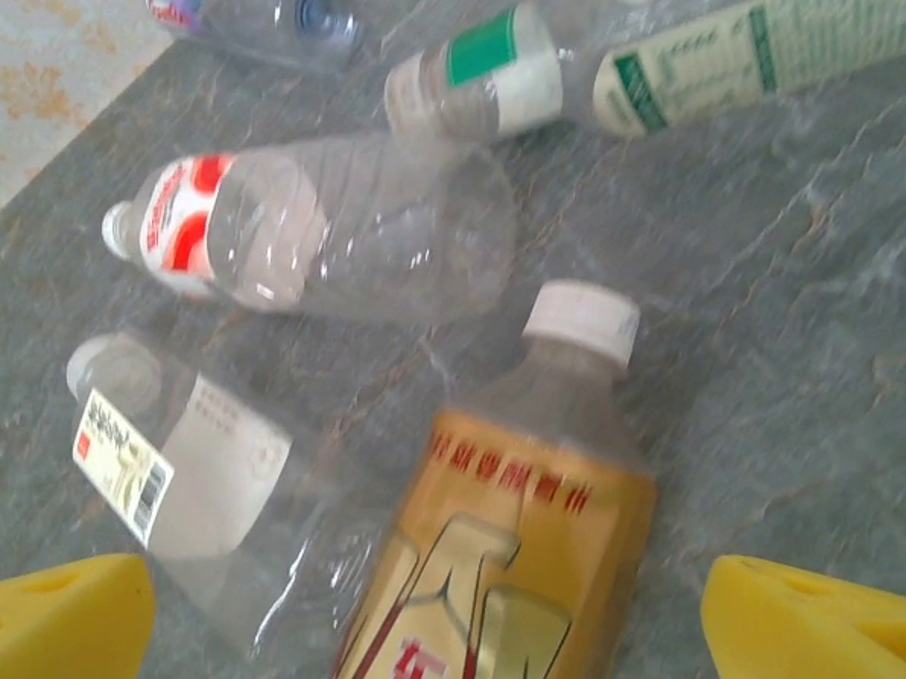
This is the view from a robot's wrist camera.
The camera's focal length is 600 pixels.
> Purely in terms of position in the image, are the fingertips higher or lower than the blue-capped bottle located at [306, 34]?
lower
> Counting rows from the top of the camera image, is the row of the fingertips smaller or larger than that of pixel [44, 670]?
smaller
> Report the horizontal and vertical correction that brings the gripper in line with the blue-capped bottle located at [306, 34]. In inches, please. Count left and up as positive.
(+2.3, +3.5)
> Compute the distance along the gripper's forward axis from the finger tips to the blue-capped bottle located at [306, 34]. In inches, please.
10.4
